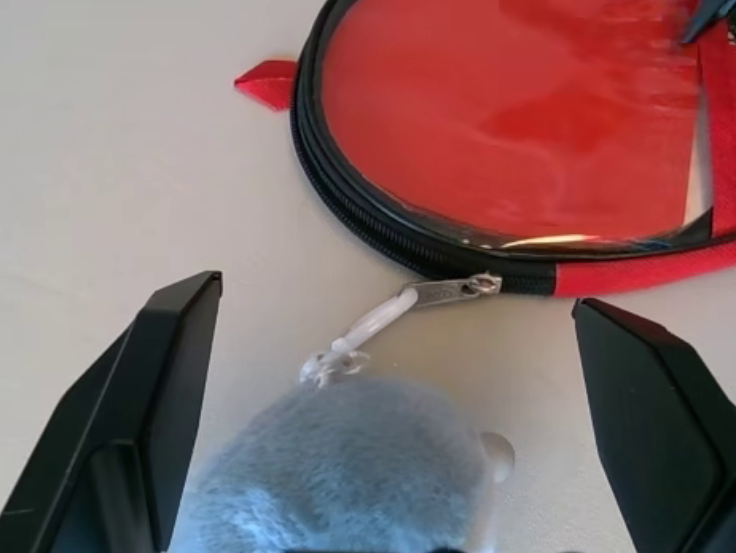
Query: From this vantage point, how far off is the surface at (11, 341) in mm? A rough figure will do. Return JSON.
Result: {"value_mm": 221}
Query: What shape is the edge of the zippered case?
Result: Its edge is curved and rounded.
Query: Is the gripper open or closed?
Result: The gripper is open.
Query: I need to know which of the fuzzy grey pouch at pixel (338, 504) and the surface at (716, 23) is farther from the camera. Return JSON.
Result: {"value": "surface at (716, 23)"}
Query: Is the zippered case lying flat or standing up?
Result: The zippered case is lying flat.
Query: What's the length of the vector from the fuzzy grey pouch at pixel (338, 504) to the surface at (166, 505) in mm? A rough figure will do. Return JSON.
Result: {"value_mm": 51}
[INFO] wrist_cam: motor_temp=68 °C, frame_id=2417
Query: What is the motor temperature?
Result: 68 °C
